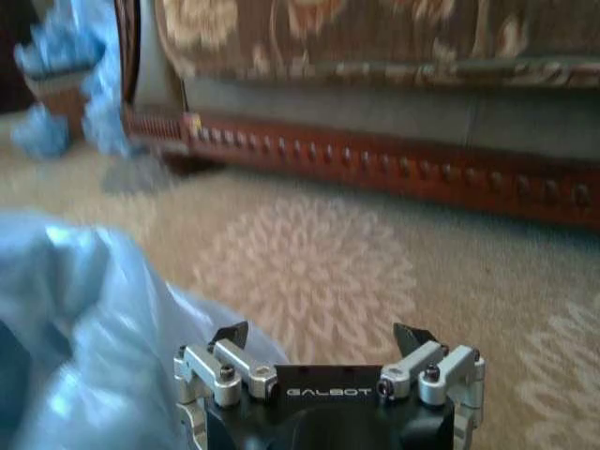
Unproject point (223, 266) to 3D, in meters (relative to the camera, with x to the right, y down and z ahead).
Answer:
(-0.168, 0.058, 0.642)

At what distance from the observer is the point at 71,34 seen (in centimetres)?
122.4

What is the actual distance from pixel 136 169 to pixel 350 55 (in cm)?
83.2

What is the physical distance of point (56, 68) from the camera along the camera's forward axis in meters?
1.191

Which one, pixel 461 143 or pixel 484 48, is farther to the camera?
pixel 461 143

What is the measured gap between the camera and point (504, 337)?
1.556 feet

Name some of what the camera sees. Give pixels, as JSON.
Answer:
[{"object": "bag", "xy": [83, 329]}]

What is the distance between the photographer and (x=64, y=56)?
1.210 m

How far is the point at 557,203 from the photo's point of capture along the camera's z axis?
509 mm

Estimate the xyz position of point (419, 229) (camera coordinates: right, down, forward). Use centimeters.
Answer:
(25.7, -0.1, 67.3)

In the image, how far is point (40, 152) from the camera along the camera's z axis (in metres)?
1.103

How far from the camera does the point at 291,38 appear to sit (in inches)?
20.59

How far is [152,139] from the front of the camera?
2.904 ft

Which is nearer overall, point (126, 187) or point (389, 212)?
point (389, 212)

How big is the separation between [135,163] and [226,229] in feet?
1.772

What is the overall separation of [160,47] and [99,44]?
0.663 meters

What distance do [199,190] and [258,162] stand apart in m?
0.230

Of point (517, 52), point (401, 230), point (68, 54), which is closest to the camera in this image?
point (517, 52)
